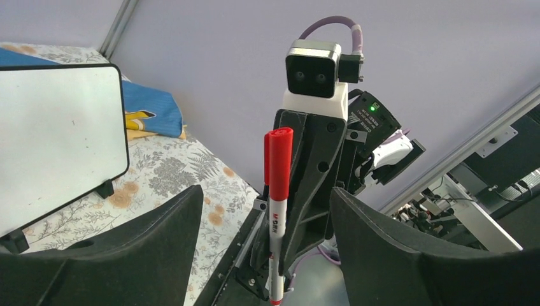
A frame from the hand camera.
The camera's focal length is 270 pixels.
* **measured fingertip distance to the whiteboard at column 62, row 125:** 39.5 centimetres
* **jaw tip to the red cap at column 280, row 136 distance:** 3.3 centimetres
